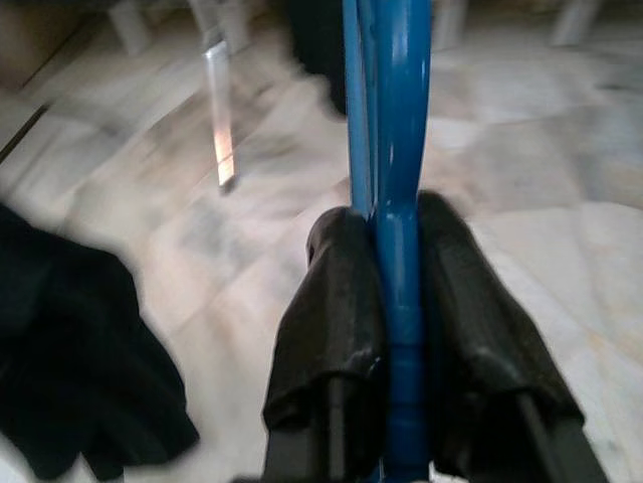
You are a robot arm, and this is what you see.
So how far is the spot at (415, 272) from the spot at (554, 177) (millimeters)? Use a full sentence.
The real-world distance between the spot at (415, 272) and the spot at (554, 177) is approximately 1099 mm.
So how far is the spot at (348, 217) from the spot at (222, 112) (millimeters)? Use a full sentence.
The real-world distance between the spot at (348, 217) and the spot at (222, 112) is approximately 998 mm.
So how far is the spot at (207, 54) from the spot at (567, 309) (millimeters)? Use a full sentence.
The real-world distance between the spot at (207, 54) and the spot at (567, 309) is approximately 962 mm.
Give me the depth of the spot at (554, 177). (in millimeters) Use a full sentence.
Measured from the camera, the spot at (554, 177) is 1002 mm away.
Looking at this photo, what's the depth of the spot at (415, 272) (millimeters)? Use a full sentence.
The spot at (415, 272) has a depth from the camera of 71 mm.
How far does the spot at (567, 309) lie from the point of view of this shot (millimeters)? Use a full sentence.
The distance between the camera and the spot at (567, 309) comes out to 806 mm.
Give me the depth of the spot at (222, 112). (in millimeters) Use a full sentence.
The spot at (222, 112) lies at roughly 1001 mm from the camera.
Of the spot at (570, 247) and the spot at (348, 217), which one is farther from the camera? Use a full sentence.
Comparing the spot at (348, 217) with the spot at (570, 247), the object at greater depth is the spot at (570, 247).
